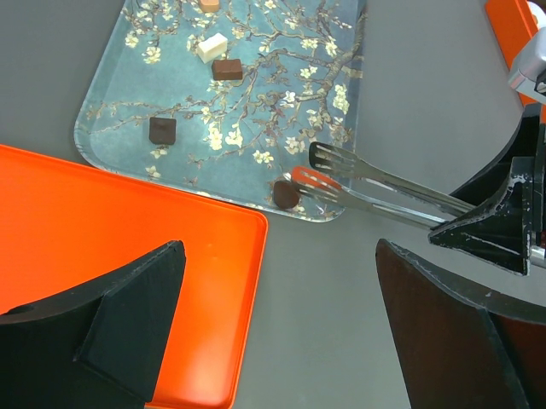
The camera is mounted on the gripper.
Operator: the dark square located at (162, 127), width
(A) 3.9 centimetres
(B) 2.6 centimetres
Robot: B
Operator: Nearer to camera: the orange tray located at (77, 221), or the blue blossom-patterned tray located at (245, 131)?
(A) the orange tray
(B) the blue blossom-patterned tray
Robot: A
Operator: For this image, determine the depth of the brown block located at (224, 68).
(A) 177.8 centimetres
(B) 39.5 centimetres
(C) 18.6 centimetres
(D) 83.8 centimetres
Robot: B
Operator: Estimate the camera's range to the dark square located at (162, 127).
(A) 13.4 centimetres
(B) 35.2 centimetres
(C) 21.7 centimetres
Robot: B
